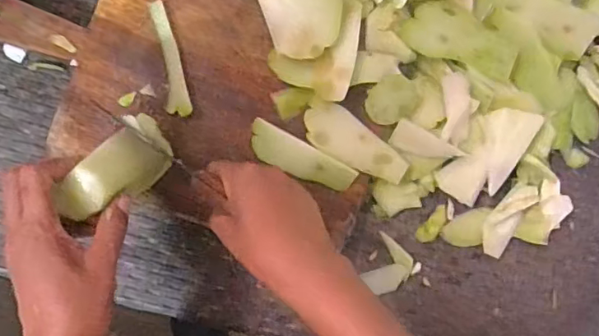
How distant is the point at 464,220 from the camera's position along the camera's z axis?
0.55 m

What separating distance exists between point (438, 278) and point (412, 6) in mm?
271

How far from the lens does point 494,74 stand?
520mm

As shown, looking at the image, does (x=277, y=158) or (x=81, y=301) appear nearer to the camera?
(x=81, y=301)

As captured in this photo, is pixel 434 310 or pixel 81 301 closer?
pixel 81 301

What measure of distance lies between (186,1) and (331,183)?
0.22 metres

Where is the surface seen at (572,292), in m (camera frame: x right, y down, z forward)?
(0.283, 0.129, 0.553)

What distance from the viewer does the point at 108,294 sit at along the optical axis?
37.3 cm

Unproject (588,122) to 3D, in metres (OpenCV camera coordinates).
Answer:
(0.299, -0.047, 0.558)

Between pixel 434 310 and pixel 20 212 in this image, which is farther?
pixel 434 310

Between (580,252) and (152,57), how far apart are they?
471 mm

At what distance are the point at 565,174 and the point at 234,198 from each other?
0.37m

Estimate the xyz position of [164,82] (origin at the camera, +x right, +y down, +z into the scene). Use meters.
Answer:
(-0.126, -0.080, 0.527)

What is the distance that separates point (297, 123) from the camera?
0.52 metres

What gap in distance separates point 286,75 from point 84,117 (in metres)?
0.19

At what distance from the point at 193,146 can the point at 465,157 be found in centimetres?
26.2

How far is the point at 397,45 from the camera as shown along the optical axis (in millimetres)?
528

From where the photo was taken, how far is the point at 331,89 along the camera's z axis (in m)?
0.51

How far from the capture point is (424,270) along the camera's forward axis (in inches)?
21.64

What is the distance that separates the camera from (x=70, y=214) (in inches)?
15.31

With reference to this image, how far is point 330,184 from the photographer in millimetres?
516
